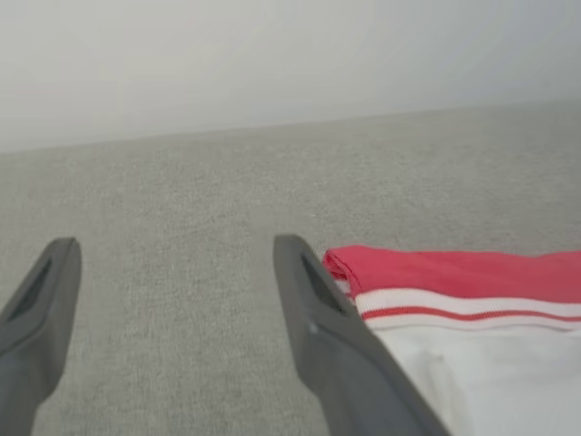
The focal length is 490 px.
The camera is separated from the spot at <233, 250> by 29 centimetres.
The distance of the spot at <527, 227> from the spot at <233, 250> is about 17 centimetres.
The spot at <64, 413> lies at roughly 21 centimetres from the camera.
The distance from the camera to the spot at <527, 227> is 32 centimetres.
